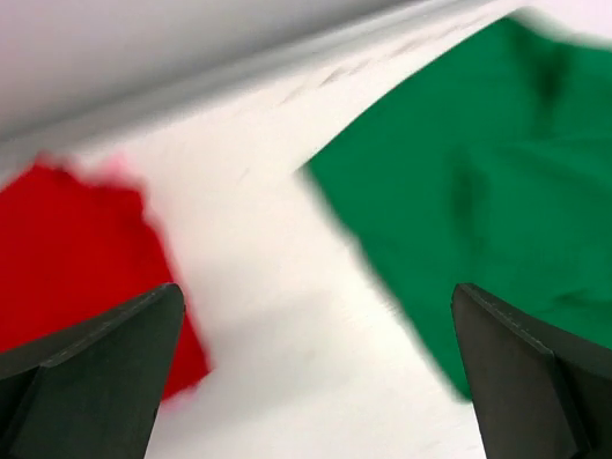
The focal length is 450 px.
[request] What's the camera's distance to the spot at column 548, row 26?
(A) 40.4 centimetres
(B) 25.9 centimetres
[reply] (A)
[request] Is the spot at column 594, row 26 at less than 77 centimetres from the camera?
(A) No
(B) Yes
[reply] (B)
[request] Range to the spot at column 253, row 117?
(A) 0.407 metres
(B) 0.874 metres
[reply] (A)
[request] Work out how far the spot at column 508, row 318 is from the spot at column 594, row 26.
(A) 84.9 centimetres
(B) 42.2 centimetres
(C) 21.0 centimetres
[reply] (B)
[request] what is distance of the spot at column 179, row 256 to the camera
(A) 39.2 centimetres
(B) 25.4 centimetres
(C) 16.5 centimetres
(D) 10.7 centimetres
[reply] (A)
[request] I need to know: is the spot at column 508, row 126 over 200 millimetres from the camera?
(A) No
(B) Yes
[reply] (B)
